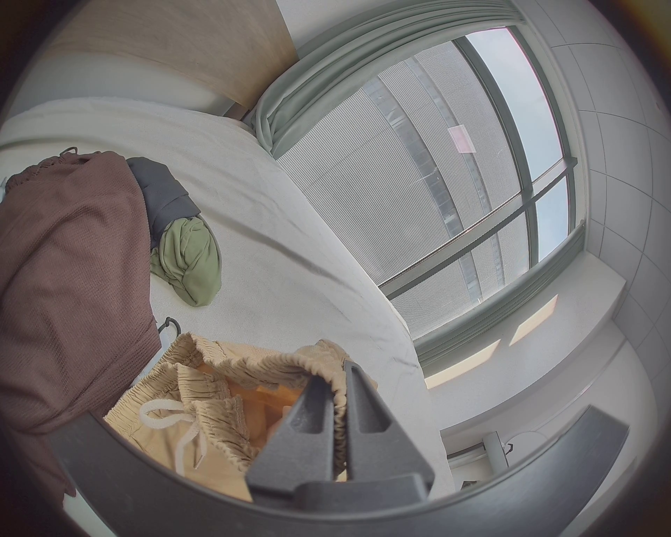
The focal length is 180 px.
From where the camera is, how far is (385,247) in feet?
4.565

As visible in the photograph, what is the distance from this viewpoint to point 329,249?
862 millimetres

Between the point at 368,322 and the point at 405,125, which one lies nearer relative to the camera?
the point at 368,322

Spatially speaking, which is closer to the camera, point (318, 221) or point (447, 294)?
point (318, 221)

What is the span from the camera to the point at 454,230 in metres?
1.318

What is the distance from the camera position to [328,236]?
39.16 inches

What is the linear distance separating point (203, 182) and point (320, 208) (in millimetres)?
933

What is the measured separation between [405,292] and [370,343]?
94.4 cm

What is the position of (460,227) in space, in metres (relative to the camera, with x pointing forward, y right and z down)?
(1.298, 1.041, -0.345)

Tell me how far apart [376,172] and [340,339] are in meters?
1.072

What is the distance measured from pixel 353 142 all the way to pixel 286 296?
107.8 centimetres

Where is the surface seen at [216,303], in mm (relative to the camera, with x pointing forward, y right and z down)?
(242, -180, 52)

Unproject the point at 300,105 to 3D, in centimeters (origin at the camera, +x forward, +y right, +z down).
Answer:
(74.3, -18.3, -86.2)

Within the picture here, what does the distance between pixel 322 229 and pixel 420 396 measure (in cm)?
104.4

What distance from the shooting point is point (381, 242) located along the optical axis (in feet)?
4.486

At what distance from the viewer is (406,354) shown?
0.982m

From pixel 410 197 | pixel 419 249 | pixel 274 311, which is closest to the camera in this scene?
pixel 274 311

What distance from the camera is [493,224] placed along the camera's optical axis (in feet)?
3.748

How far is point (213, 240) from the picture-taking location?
26.0 centimetres

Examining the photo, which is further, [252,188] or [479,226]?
[479,226]

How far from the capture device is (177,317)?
184 millimetres

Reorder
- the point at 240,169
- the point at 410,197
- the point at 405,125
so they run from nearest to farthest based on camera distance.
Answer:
1. the point at 240,169
2. the point at 405,125
3. the point at 410,197

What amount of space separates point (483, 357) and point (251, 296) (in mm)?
2267
